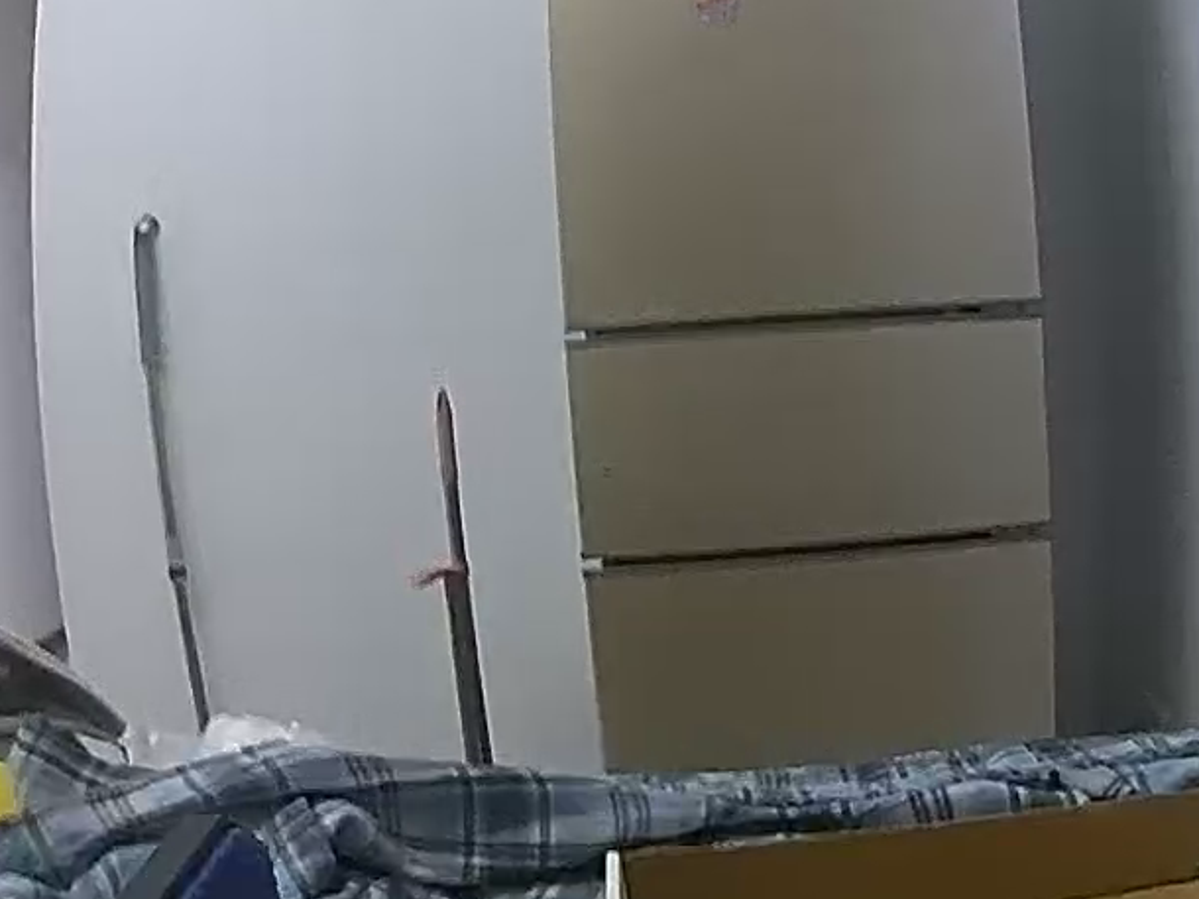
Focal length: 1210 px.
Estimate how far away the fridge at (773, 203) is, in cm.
131.8
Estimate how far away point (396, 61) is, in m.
1.686
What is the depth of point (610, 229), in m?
1.256
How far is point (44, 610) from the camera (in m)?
3.199
